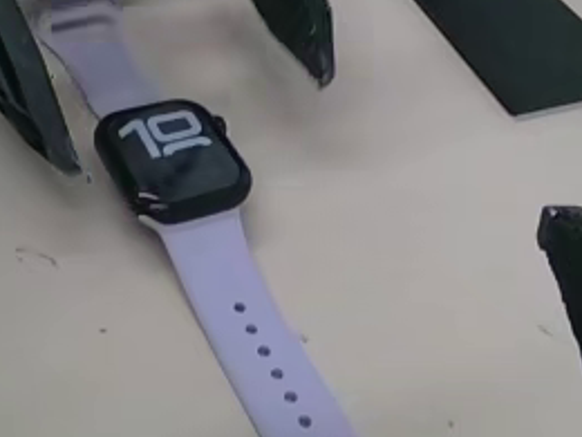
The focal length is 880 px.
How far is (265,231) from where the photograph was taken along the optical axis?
9.72 inches

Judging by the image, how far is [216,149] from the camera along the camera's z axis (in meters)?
0.247

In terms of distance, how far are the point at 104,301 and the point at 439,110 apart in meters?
0.132

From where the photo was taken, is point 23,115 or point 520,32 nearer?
point 23,115

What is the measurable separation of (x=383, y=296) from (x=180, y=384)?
0.200 feet

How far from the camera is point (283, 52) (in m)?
0.299

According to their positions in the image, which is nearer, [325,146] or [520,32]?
[325,146]

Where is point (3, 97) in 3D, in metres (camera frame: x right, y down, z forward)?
(-0.077, -0.032, 0.226)

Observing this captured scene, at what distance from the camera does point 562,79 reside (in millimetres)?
314

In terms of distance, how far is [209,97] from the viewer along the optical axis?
0.909 feet

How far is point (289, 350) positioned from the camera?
223 millimetres

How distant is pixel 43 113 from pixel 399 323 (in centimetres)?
10.7

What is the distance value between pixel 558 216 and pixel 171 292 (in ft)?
0.445

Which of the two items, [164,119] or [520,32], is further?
[520,32]

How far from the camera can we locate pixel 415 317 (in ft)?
0.781

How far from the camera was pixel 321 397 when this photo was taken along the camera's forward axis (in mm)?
216

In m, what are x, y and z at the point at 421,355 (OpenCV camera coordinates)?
(0.032, 0.034, 0.230)

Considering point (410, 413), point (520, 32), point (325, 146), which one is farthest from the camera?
point (520, 32)

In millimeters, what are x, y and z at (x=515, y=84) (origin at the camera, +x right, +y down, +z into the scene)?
(75, -45, 308)

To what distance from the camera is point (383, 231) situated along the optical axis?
0.255m

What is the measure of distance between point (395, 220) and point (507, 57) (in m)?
0.094

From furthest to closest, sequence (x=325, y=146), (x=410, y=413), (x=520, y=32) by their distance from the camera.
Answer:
(x=520, y=32) → (x=325, y=146) → (x=410, y=413)

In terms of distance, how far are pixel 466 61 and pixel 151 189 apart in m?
0.134
